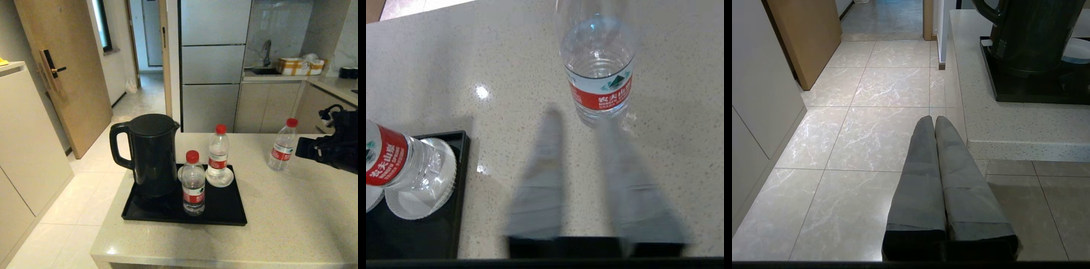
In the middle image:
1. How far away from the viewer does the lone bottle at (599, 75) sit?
Its depth is about 19.8 centimeters.
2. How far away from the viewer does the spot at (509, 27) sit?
Its depth is about 38.4 centimeters.
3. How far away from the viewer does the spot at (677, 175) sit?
Its depth is about 24.6 centimeters.
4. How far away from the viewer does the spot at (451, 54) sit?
Its depth is about 39.6 centimeters.
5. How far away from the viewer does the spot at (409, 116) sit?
Its depth is about 37.4 centimeters.
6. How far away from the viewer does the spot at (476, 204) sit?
Its depth is about 29.2 centimeters.
